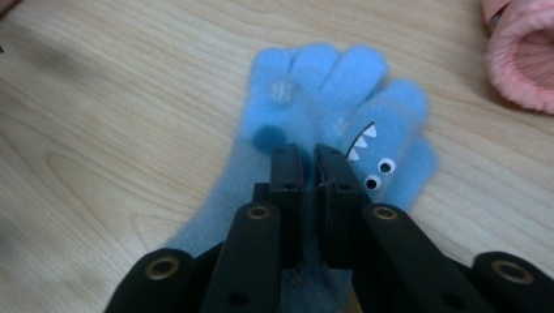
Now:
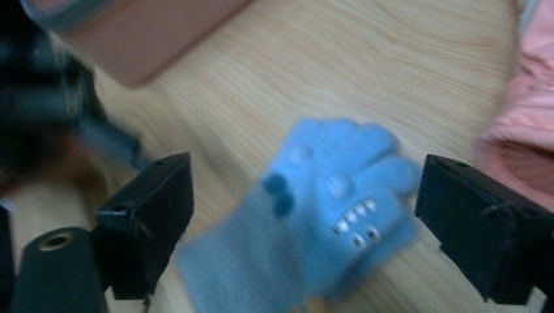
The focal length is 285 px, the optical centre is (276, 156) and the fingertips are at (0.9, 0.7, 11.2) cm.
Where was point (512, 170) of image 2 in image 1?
[526, 70]
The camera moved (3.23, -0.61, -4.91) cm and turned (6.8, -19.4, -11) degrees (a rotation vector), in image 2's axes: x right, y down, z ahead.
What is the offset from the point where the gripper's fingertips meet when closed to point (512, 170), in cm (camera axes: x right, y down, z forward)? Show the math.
In image 1: (526, 70)
Lens distortion: small
Corrected for the turn = (526, 70) rotated by (-6.8, 19.4, 11) degrees = (788, 156)
Disparity in x = 788 − 512 = 276 px
Pixels from centre = 788 − 276 = 512 px
Depth = (focal length × move right − pixels from centre × move ahead) / disparity = (285 × 3.23 − 512 × (-4.91)) / 276 = (920.55 − (-2513.92)) / 276 = 3434.47 / 276 = 12.4 cm
Right of the camera = (x − centre x) × depth / focal length = (512 − 276) × 12.4 / 285 = 10.3 cm
Down from the camera = (y − centre y) × depth / focal length = (170 − 156) × 12.4 / 285 = 0.6 cm
Offset = (right, down, depth) − fingertips = (10.3, 0.6, 12.4) − (0.9, 0.7, 11.2) = (9.4, -0.1, 1.2) cm
Would closing now pinch that exact spot? no
